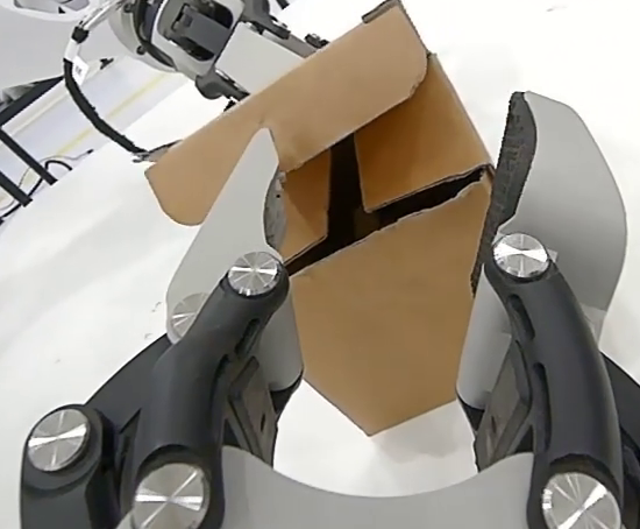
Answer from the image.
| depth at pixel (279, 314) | 0.087 m |
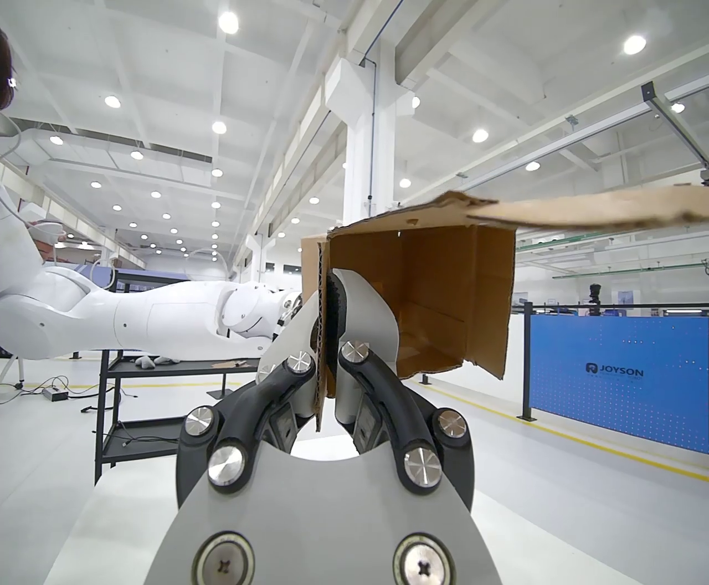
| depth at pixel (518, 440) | 2.054 m |
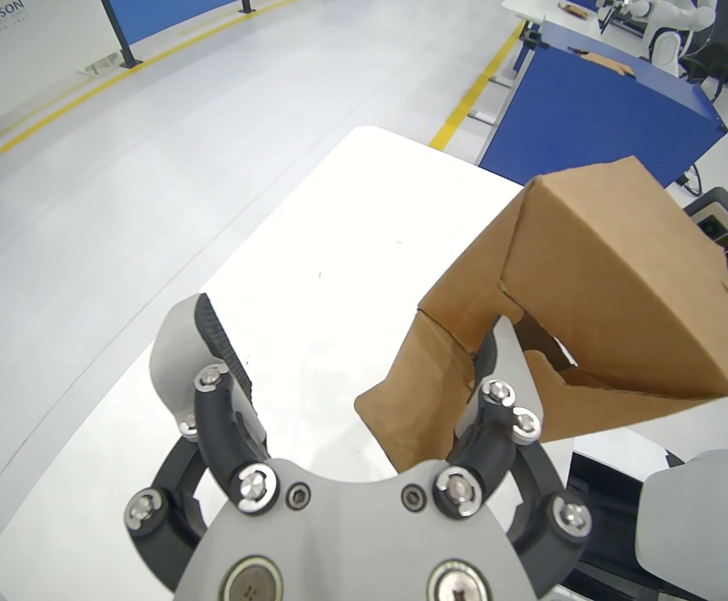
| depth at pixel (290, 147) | 1.643 m |
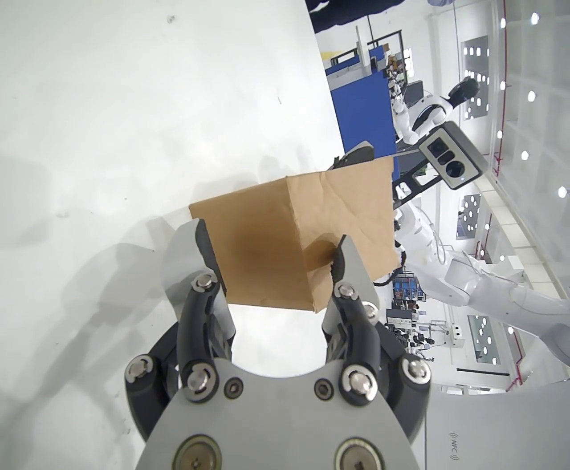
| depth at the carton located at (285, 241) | 0.110 m |
